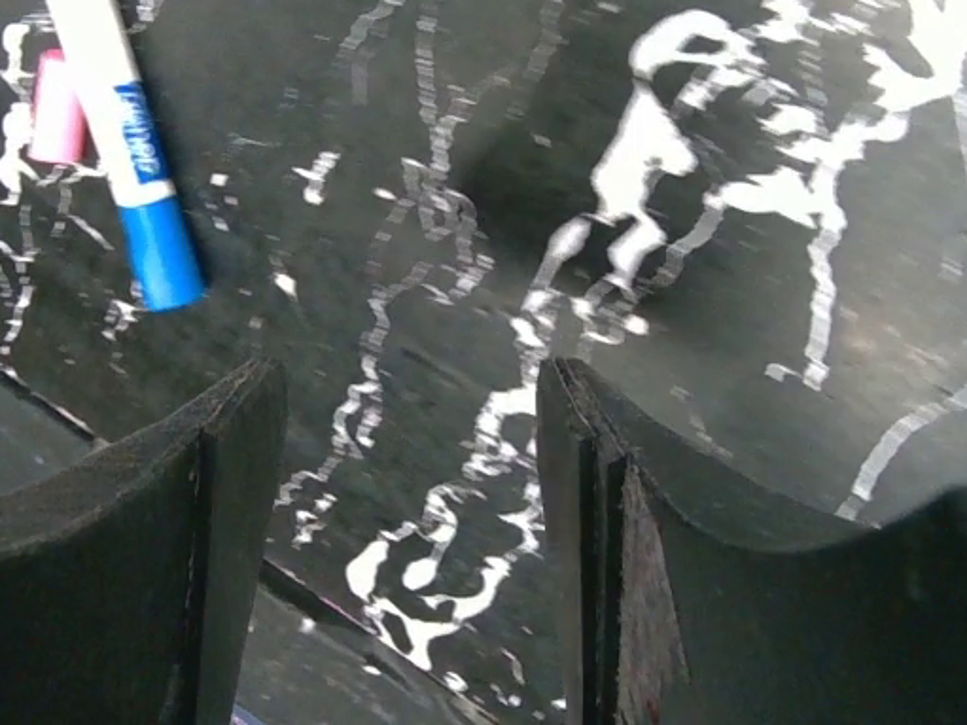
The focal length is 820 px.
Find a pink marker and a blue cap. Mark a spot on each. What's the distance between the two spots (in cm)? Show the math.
Pink marker: at (55, 108), depth: about 22.9 cm
Blue cap: at (167, 271), depth: about 23.0 cm
Offset across the image: about 5.6 cm
Depth offset = 23.0 - 22.9 = 0.1 cm
Distance = sqrt(offset across the image^2 + depth offset^2) = sqrt(5.6^2 + 0.1^2) = 5.6 cm
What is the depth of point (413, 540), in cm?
25.1
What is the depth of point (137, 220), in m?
0.23
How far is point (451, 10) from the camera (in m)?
0.19
